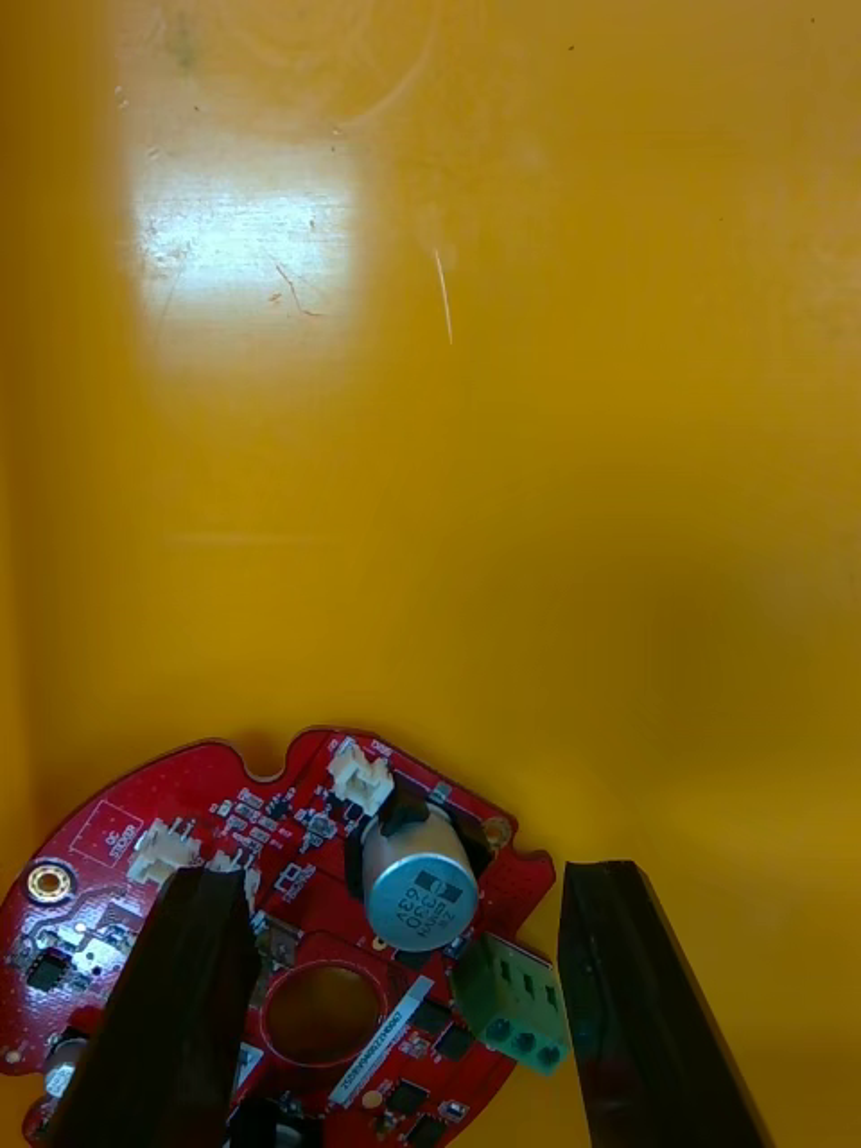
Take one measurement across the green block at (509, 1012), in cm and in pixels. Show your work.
Actual size ≈ 1.7 cm
Edge pixels: (491, 1050), (537, 959)
Size in the image = √((537 − 491)² + (1050 − 959)²) = 102 px
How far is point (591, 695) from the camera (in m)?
0.116
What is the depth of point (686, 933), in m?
0.124
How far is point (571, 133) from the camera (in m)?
0.099
